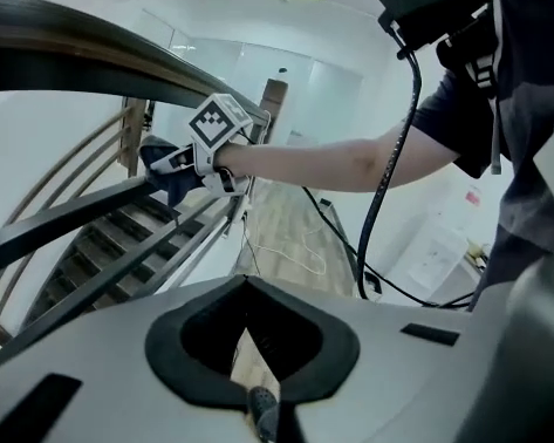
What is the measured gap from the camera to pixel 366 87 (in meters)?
2.277

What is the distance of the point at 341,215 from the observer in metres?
2.630

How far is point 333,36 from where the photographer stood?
1916 mm

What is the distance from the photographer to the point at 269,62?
88.07 inches

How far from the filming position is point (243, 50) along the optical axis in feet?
7.039

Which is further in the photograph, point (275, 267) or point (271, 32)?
point (271, 32)

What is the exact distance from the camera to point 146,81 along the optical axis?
142mm

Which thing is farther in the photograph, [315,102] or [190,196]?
[315,102]

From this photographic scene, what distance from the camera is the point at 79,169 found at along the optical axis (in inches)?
34.89

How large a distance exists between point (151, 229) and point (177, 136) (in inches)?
100.89

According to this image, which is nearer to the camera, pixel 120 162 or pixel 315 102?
pixel 120 162

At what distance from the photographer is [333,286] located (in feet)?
5.050

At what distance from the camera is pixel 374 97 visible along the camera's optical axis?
2333 mm

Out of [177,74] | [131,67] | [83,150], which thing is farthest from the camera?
[83,150]

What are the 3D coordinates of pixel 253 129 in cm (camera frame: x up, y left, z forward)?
(53.9, 12.5, 93.9)

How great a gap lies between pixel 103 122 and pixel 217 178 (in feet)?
5.769

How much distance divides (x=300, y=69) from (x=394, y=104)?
1554mm

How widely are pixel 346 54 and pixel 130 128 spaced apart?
326.9 centimetres

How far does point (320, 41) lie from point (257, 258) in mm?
3311

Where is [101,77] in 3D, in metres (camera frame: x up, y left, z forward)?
(0.140, 0.172, 0.085)

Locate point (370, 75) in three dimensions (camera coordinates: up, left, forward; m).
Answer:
(2.234, -1.631, 2.173)

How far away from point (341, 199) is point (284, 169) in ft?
9.013

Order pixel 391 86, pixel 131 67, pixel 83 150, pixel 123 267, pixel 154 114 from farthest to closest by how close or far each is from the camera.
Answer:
1. pixel 154 114
2. pixel 391 86
3. pixel 83 150
4. pixel 123 267
5. pixel 131 67
